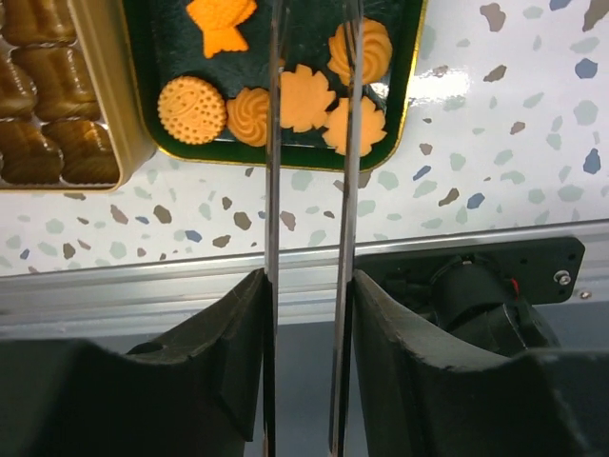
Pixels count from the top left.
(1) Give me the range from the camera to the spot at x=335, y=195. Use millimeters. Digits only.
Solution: 311
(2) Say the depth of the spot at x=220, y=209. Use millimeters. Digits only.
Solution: 324
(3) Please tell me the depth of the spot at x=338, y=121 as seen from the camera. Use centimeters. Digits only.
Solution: 25.9
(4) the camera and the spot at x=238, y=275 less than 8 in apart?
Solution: no
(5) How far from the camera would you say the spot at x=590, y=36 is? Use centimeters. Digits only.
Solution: 24.0
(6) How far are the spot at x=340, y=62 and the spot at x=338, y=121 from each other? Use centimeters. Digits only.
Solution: 3.8
